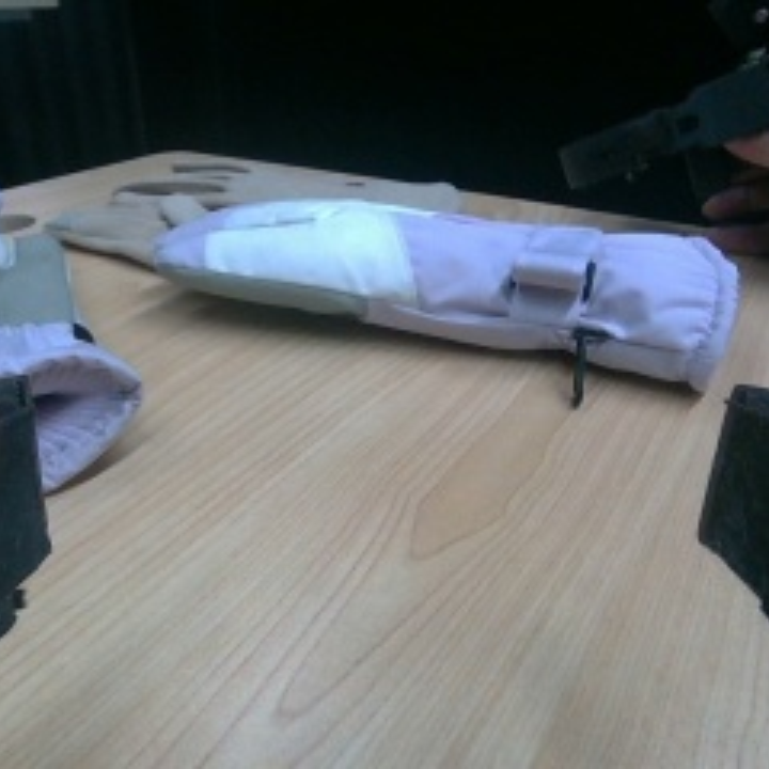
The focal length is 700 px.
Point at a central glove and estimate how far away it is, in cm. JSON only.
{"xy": [620, 299], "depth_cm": 26.4}
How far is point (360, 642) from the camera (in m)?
0.165
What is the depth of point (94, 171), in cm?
62.0
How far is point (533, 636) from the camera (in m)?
0.166
